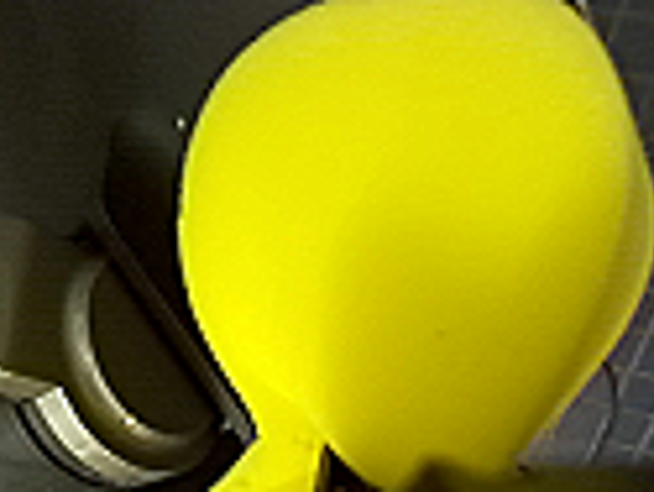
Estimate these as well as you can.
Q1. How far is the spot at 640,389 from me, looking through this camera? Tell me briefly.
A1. The depth of the spot at 640,389 is 57.0 cm.

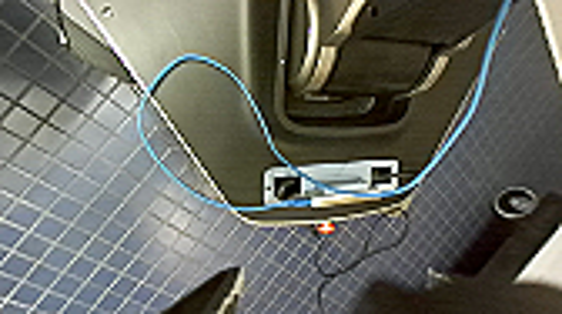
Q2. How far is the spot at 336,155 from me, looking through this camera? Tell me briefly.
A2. The depth of the spot at 336,155 is 40.9 cm.

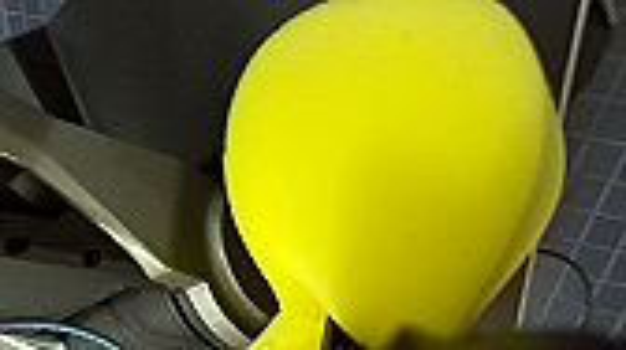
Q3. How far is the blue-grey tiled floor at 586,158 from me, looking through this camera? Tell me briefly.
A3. The depth of the blue-grey tiled floor at 586,158 is 44.8 cm.

